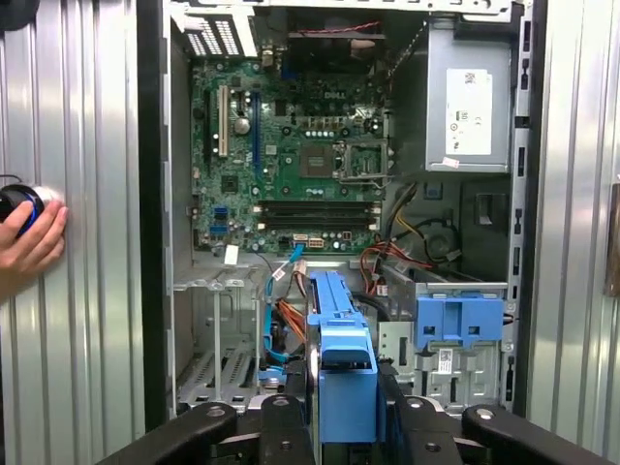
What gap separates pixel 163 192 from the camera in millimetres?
337

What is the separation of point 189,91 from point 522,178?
0.384 meters

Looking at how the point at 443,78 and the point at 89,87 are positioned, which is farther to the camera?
the point at 89,87

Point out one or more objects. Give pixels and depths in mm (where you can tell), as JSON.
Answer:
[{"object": "drive cage", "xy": [217, 328]}, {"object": "disk", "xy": [338, 364], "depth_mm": 141}]

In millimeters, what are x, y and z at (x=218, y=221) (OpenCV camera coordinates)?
(-116, -20, 488)

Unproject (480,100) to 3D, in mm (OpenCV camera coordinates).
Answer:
(157, -127, 351)

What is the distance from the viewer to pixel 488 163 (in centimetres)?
35.5

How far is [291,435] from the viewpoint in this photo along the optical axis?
0.302ft

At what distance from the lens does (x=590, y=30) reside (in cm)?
50.8

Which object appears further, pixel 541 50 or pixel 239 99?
pixel 239 99

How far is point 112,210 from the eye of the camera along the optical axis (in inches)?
19.82

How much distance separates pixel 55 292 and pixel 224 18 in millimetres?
408

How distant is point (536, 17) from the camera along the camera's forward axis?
33.8 cm

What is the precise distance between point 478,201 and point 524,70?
12.4 cm

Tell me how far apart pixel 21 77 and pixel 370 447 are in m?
0.597

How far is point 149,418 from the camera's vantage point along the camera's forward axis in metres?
0.345

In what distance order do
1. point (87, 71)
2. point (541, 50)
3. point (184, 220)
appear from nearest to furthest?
point (541, 50)
point (184, 220)
point (87, 71)

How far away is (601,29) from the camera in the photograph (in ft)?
1.668
